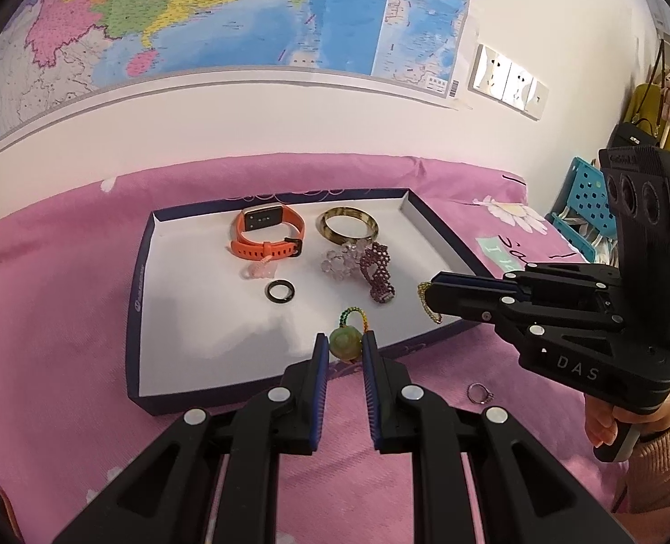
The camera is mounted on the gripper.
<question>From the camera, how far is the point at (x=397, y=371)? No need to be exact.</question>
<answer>The depth is 4 in.</answer>
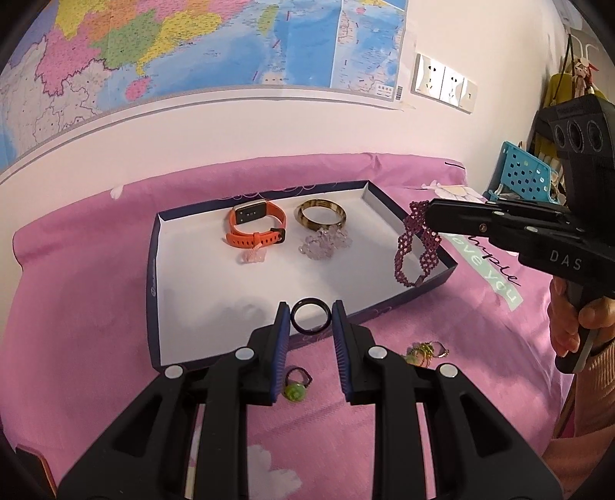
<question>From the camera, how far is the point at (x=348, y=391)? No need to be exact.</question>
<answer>The depth is 3 in.</answer>
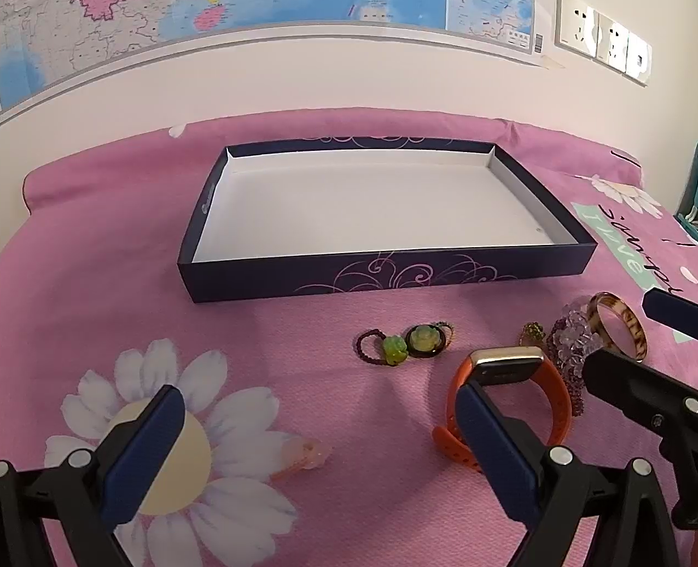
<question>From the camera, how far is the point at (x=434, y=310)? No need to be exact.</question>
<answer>The depth is 8 in.</answer>
